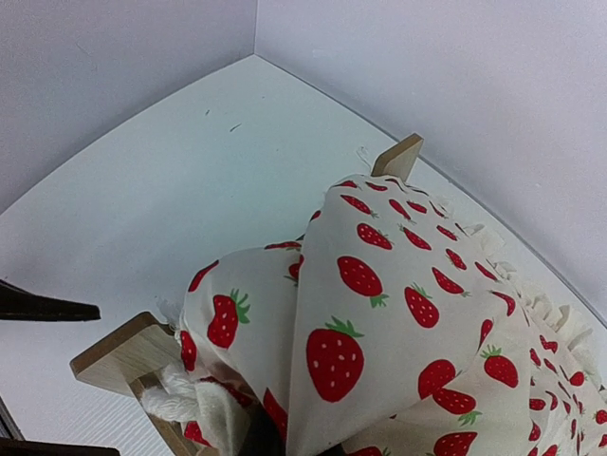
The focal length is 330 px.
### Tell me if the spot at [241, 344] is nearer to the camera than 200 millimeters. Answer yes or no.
Yes

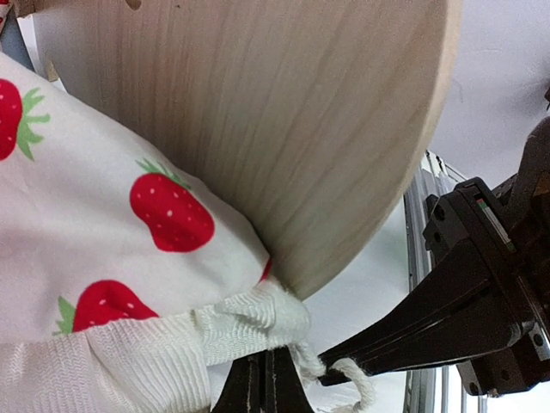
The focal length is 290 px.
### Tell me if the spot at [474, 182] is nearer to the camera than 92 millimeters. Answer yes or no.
No

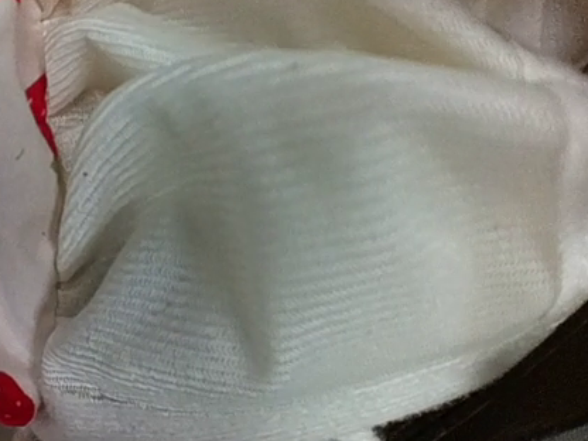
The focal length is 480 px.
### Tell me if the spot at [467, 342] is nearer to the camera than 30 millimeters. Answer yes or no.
No

